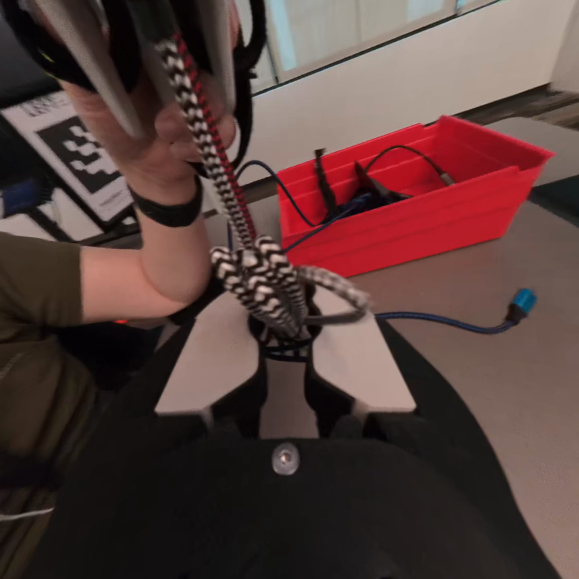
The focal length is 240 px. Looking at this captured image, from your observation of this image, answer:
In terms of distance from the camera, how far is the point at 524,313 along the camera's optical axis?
0.242 m

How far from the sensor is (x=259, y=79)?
7.198 feet

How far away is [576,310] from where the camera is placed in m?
0.230

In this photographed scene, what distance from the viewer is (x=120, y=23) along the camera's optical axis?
7.9 centimetres

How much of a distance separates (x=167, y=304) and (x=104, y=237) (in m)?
3.103

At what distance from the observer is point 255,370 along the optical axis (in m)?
0.074

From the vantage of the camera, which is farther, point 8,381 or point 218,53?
point 8,381

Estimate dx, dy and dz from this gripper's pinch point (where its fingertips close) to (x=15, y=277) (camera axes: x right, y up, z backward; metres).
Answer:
(-0.302, 0.007, -0.124)

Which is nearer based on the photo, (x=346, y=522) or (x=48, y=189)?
(x=346, y=522)

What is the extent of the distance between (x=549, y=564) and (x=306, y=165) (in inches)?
18.03

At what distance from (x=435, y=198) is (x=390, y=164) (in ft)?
0.684

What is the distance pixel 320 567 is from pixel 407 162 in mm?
504

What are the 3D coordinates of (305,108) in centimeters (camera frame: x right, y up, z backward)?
(15.0, 171.8, -230.5)

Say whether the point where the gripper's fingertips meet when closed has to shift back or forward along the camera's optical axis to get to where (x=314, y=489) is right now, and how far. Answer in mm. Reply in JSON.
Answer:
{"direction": "back", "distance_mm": 99}

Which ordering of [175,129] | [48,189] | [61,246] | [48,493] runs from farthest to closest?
[48,189], [61,246], [48,493], [175,129]

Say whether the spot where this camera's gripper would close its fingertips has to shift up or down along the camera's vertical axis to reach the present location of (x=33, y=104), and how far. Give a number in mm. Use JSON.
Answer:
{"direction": "up", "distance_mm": 396}

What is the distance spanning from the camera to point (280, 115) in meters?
2.336

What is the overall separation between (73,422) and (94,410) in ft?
0.109

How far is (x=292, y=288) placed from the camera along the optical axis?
0.237 ft

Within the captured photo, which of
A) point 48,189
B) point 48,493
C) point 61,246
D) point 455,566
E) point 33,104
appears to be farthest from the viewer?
point 48,189

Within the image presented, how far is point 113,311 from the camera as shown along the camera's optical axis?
335mm

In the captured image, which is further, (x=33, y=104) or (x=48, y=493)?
(x=33, y=104)

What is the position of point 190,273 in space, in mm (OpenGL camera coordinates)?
(-134, 22, -329)

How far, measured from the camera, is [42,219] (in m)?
1.440

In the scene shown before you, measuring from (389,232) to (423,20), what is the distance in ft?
9.643

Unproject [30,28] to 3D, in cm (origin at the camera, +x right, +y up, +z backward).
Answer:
(-8.0, 8.1, -7.5)

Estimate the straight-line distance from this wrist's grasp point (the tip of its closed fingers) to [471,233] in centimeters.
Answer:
28.3
